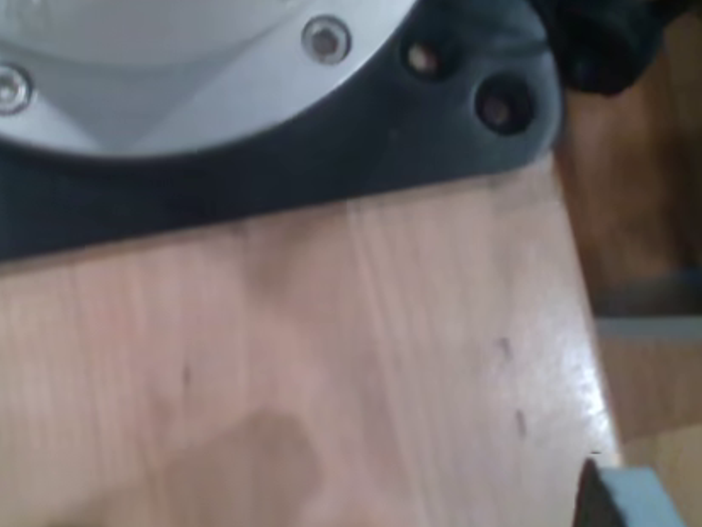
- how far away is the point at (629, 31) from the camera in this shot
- 7.8 inches
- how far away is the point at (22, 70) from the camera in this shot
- 5.4 inches
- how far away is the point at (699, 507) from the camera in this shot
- 41.3 inches
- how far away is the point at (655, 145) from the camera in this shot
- 42.7 inches
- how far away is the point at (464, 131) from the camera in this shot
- 7.8 inches
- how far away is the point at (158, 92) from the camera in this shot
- 5.5 inches
